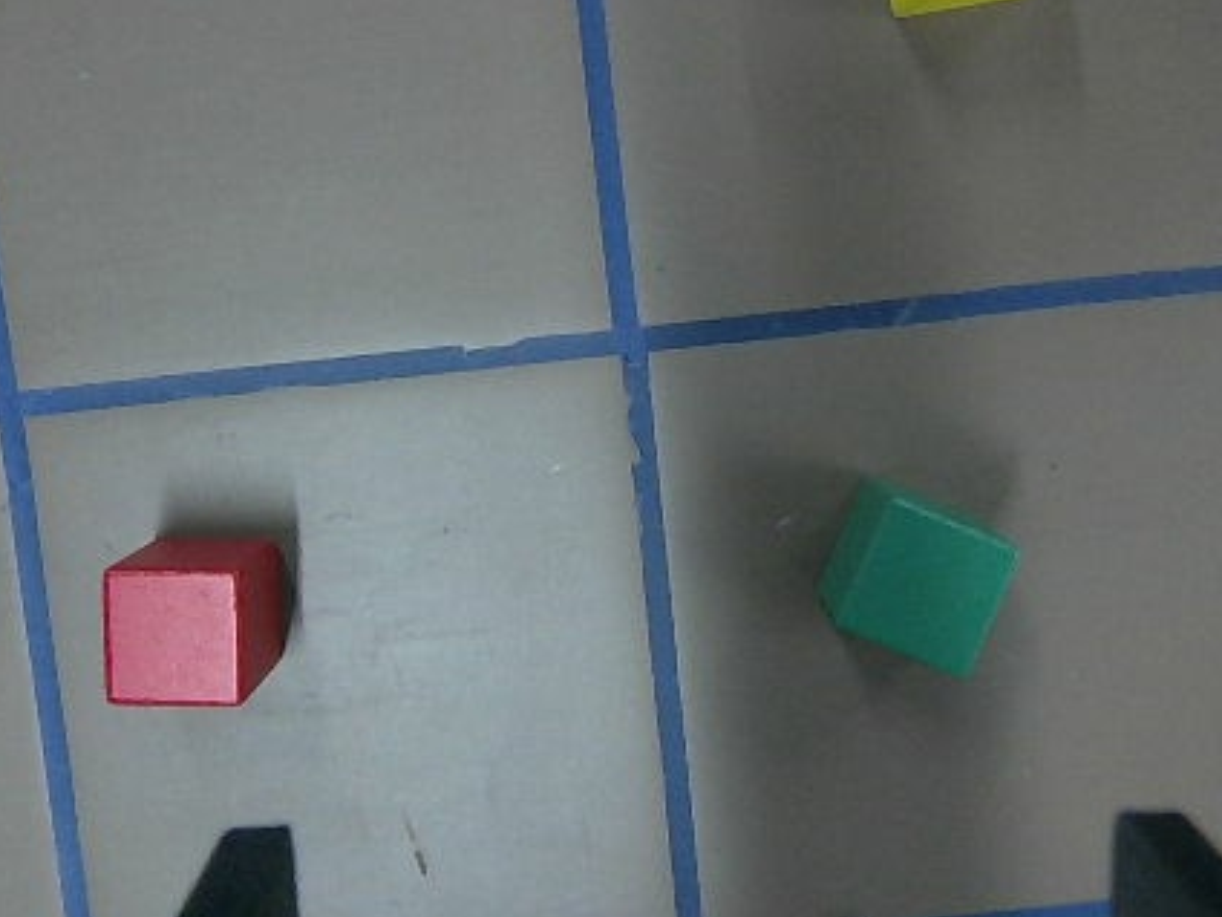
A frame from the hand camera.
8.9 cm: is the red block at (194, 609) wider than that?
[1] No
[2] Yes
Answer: 1
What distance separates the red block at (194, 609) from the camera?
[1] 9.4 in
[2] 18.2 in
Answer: 2
